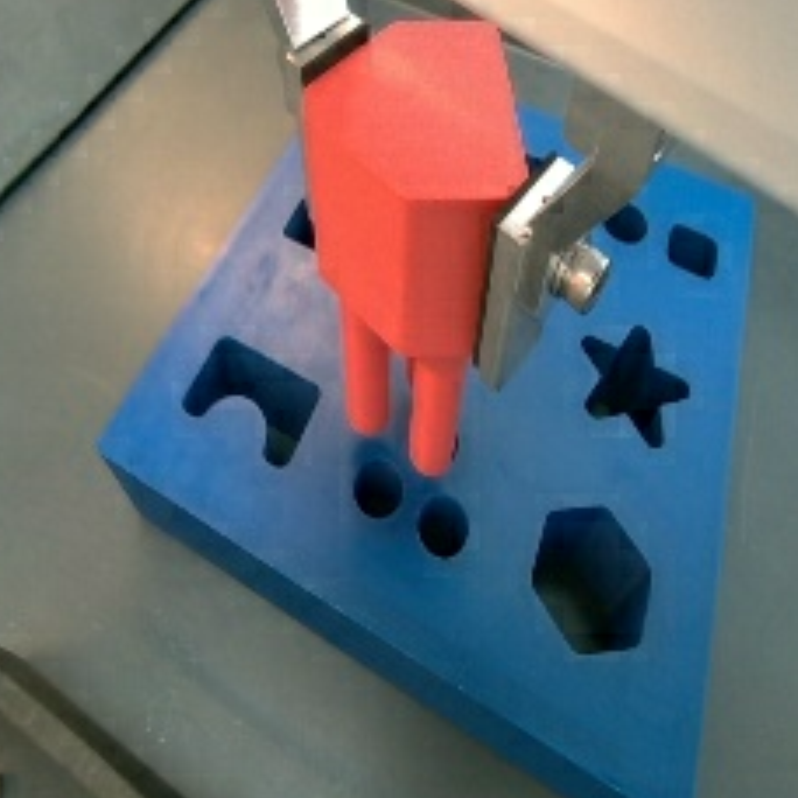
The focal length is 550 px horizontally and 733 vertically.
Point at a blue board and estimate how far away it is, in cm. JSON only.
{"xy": [453, 607], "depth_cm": 18.8}
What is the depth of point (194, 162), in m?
0.354
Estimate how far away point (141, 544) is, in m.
0.249
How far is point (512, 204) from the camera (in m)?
0.106
